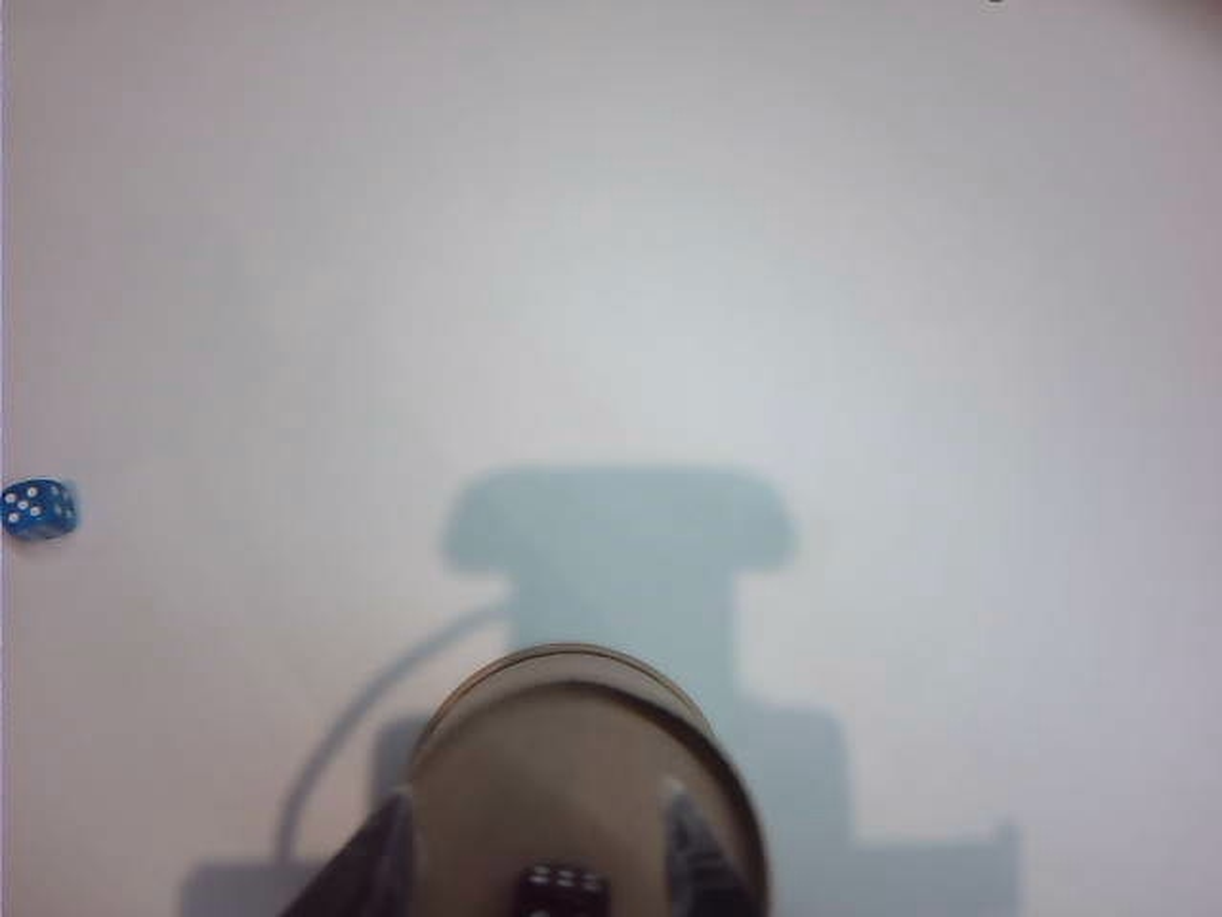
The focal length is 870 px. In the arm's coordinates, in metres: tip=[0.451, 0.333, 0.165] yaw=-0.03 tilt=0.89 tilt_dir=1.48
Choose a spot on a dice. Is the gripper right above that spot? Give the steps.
Dice: at (41, 507)
Going straight down, the gripper lands at: (543, 788)
Gap right in the picture ≈ -0.122 m
Gap up in the picture ≈ 0.055 m
Picture right, in the arm's axes = (cos(yaw), sin(yaw)) = (cos(-0.03), sin(-0.03)) = (1.000, -0.030)
Picture up, in the arm's axes = (-sin(yaw), cos(yaw)) = (0.030, 1.000)
Move = gap right × picture right + gap up × picture up = -0.122 × (1.000, -0.030) + 0.055 × (0.030, 1.000) = (-0.120, 0.059) m
New position = tip + move = (0.451, 0.333) + (-0.120, 0.059) = (0.331, 0.392) m
Distance to move = √((-0.120)² + 0.059²) = 0.134 m
Lined up (within 0.02 m)? 0.134 ≥ 0.02, so no
